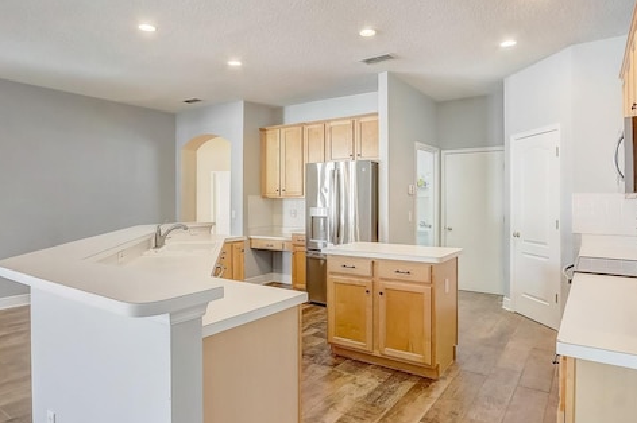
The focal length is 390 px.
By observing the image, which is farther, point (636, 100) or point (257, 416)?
point (636, 100)

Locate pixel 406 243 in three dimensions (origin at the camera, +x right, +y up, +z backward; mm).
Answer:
(1098, -391, -4994)

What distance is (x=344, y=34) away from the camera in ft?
11.1

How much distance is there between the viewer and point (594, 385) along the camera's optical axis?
113 cm

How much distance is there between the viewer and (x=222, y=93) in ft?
17.6

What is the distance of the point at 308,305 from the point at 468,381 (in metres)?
2.44

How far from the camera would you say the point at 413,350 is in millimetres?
2947

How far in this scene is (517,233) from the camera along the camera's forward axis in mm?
4585

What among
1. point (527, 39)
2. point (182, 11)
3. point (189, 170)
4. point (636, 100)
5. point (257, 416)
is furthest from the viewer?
point (189, 170)

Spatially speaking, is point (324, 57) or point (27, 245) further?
point (27, 245)

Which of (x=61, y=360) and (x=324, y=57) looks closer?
(x=61, y=360)

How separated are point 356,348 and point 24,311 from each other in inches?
157

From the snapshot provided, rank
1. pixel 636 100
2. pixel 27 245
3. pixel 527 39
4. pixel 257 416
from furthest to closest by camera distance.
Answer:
1. pixel 27 245
2. pixel 527 39
3. pixel 636 100
4. pixel 257 416

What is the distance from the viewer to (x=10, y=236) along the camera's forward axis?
15.1 feet

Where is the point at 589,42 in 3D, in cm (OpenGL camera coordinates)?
(247, 156, -366)

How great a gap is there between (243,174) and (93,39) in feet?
9.02

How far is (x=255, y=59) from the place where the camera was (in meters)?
3.98

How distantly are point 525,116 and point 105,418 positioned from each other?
463 centimetres

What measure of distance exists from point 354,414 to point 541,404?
122 cm

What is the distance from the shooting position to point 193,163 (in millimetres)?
6783

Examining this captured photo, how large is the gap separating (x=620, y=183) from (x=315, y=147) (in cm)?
338

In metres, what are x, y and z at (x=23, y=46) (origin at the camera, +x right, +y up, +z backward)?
(-2.75, 1.54, -3.49)

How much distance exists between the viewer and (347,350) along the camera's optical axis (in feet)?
10.8
